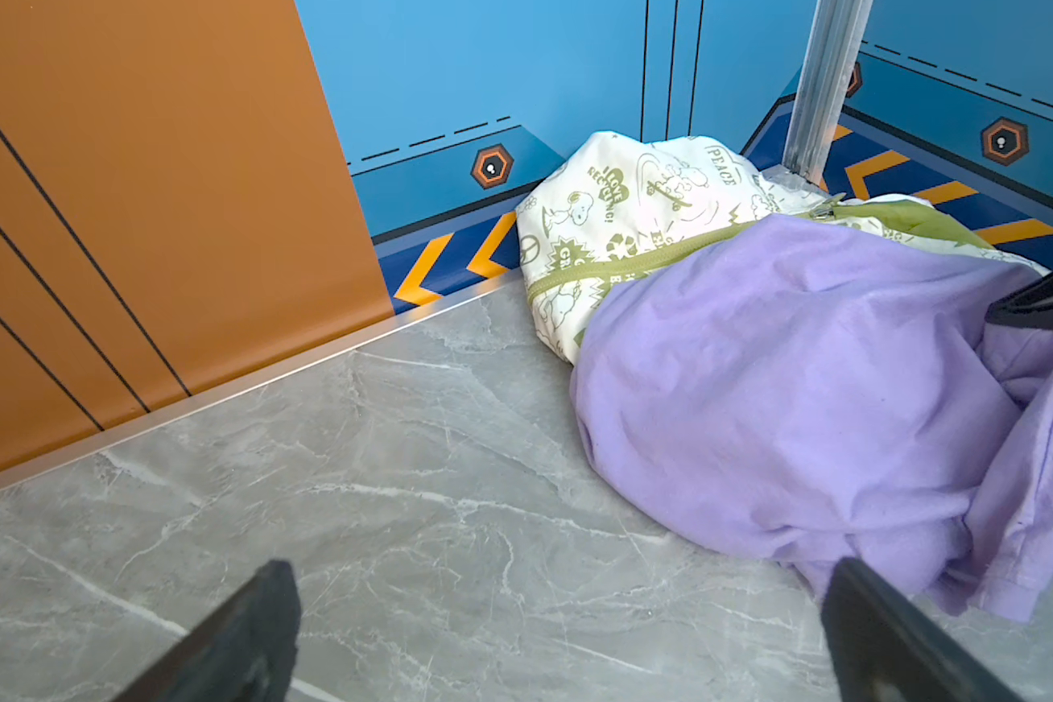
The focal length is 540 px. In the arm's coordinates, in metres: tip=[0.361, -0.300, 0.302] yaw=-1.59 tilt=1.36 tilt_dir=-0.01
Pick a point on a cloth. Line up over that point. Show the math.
Cloth: pixel (812, 409)
Spot straight below the gripper: below the image
Error right in the image ≈ 0.156 m
Error up in the image ≈ 0.177 m
Image right, in the arm's axes = (cos(yaw), sin(yaw)) = (cos(-1.59), sin(-1.59)) = (-0.019, -1.000)
Image up, in the arm's axes = (-sin(yaw), cos(yaw)) = (1.000, -0.019)
Move = error right × image right + error up × image up = 0.156 × (-0.019, -1.000) + 0.177 × (1.000, -0.019) = (0.174, -0.159) m
Target = tip + move = (0.361, -0.300) + (0.174, -0.159) = (0.535, -0.459) m
Distance to move = √(0.174² + (-0.159)²) = 0.236 m
Lined up before the move (within 0.02 m)? 0.236 ≥ 0.02, so no
